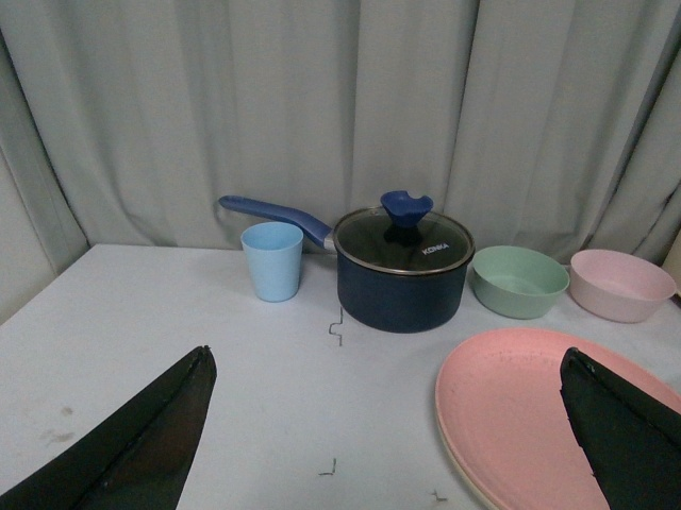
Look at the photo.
The blue cup at (278, 276) length? Measure in m. Leave out the unit. 0.102
